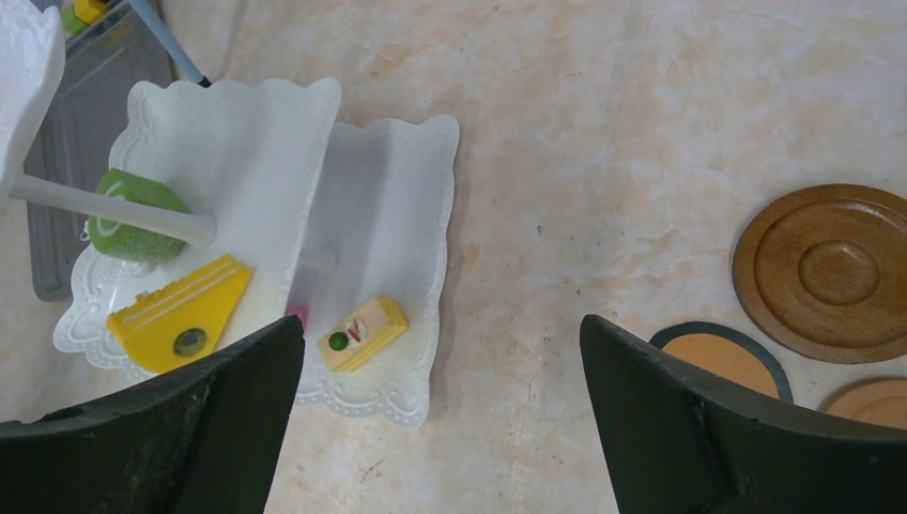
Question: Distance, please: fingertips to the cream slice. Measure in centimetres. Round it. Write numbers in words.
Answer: Twenty-one centimetres

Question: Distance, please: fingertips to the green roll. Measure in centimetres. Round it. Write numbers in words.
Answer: Twenty-three centimetres

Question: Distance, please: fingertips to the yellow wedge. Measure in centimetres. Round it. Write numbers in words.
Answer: Eighteen centimetres

